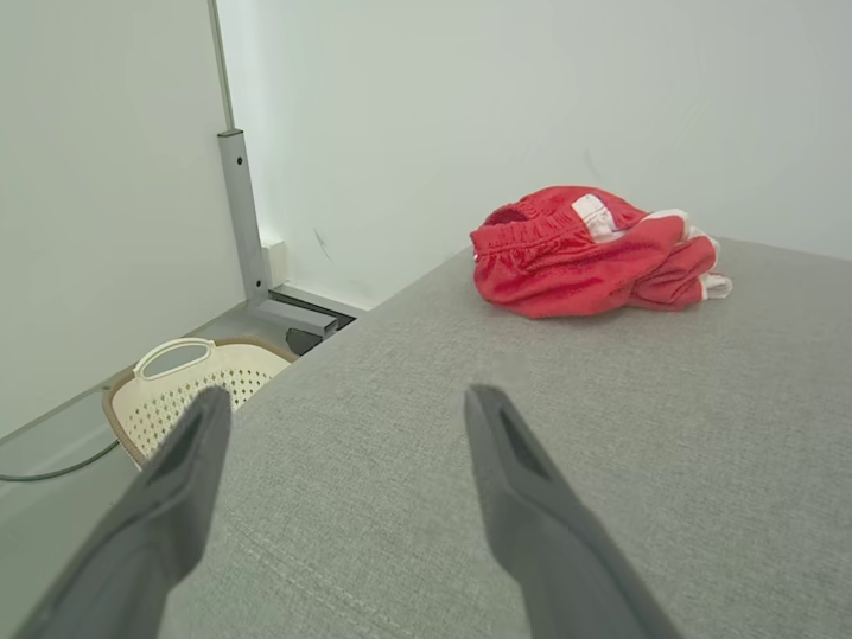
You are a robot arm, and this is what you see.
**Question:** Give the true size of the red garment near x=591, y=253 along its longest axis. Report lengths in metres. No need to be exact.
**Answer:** 0.15 m or so.

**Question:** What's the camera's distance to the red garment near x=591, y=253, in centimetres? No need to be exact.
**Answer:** Roughly 36 cm from the viewpoint.

